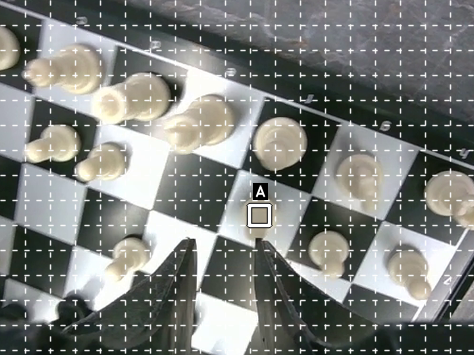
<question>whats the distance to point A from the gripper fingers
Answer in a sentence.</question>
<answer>The gap from the gripper tips to point A is around 30mm.</answer>
